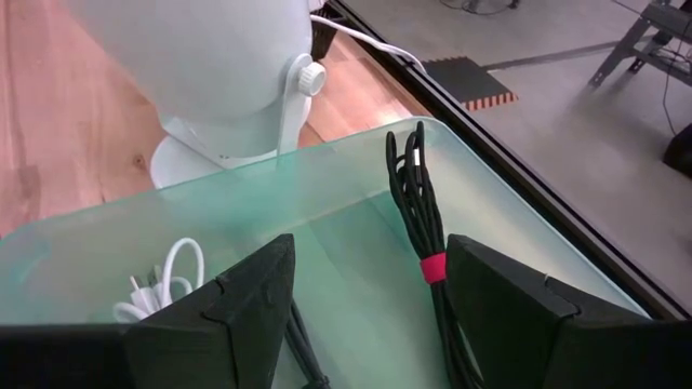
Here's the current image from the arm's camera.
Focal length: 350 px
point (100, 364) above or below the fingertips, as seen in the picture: below
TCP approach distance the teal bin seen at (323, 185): 138 mm
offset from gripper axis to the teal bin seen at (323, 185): 25 mm to the left / 27 mm down
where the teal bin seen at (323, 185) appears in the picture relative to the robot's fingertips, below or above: above
